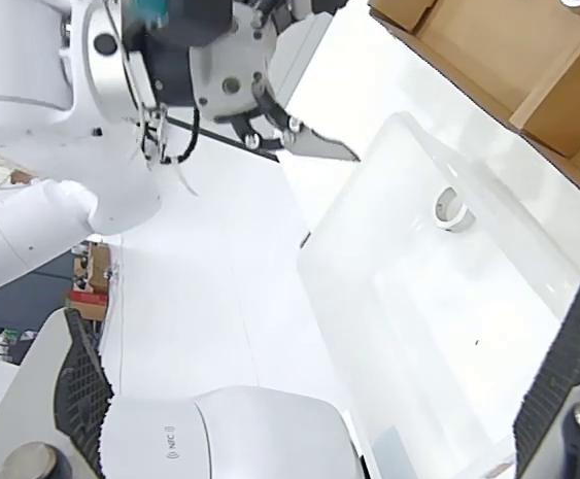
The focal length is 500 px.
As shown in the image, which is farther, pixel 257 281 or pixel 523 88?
pixel 257 281

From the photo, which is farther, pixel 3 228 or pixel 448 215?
pixel 3 228

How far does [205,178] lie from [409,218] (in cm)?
364.1

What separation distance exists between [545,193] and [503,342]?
13.1 centimetres

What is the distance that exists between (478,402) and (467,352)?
46mm

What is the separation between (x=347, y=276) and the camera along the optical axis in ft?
1.791

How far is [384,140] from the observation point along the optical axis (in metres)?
0.450

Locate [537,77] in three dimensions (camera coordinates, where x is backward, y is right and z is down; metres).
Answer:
(-0.433, 0.217, -0.147)

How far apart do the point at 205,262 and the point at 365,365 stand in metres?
3.272

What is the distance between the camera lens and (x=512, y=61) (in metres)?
0.465

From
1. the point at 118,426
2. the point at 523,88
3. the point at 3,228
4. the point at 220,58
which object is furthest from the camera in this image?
the point at 3,228

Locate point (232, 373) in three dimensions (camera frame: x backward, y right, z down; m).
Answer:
(-2.863, -0.372, 0.781)

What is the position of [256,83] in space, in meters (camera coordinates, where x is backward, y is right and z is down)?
(-0.336, -0.026, -0.101)

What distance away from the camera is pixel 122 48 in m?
0.323

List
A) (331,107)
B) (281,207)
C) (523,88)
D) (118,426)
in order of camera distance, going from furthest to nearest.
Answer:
(281,207)
(331,107)
(118,426)
(523,88)

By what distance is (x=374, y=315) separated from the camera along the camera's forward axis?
21.06 inches

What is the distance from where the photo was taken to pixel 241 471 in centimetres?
49.2

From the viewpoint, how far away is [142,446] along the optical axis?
19.14 inches

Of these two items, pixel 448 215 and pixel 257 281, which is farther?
pixel 257 281

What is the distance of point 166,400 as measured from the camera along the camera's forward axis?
0.567 metres

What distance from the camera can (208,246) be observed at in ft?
11.953

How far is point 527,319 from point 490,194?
0.367 ft

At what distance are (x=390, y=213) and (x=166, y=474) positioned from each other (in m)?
0.342
